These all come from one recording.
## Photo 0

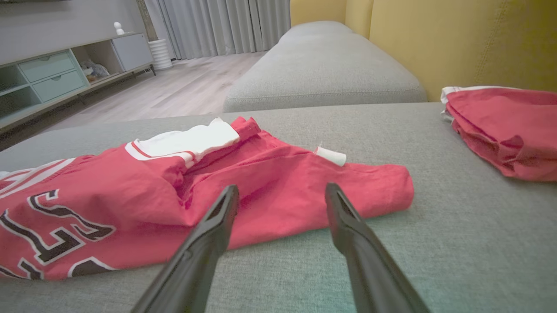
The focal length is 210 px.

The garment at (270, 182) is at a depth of 0.17 m.
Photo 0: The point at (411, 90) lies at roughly 0.51 m from the camera.
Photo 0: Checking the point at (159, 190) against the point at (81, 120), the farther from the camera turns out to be the point at (81, 120).
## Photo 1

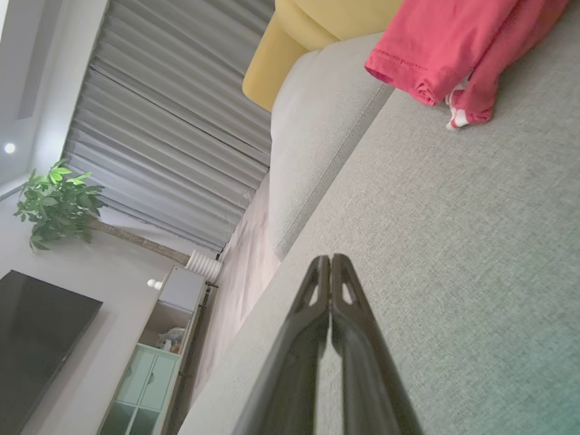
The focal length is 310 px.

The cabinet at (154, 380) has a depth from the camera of 2.14 m.
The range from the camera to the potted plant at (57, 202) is 3.08 m.
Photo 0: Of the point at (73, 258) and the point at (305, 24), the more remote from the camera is the point at (305, 24).
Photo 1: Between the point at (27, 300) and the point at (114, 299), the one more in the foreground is the point at (27, 300).
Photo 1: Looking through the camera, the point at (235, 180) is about 3.94 m away.
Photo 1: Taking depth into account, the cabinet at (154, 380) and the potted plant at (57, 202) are 1.96 m apart.
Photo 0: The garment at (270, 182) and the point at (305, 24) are 2.40 m apart.
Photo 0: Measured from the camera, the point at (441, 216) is 0.16 m away.
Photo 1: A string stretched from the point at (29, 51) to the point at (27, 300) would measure 2.17 m.
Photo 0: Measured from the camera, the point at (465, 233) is 0.14 m away.
